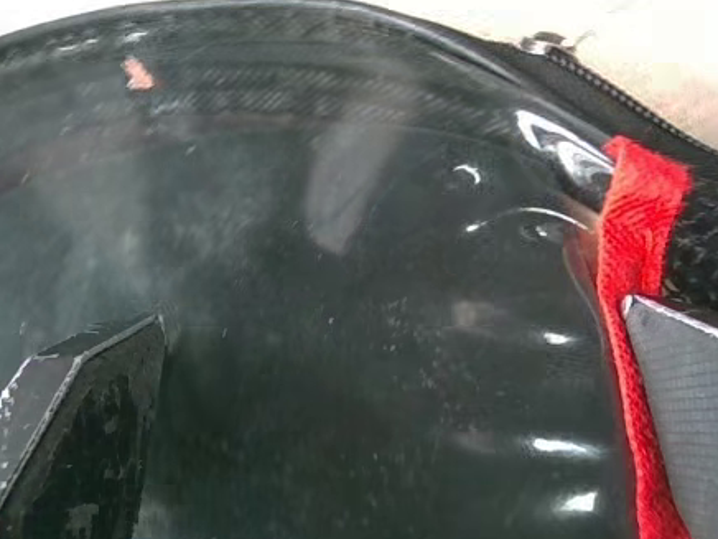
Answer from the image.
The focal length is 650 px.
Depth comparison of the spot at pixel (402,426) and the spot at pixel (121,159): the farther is the spot at pixel (121,159).
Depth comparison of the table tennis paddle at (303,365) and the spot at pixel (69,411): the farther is the table tennis paddle at (303,365).
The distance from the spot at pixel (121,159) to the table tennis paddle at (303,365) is 2 inches.
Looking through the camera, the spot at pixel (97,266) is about 5 inches away.
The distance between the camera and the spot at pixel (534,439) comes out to 4 inches.
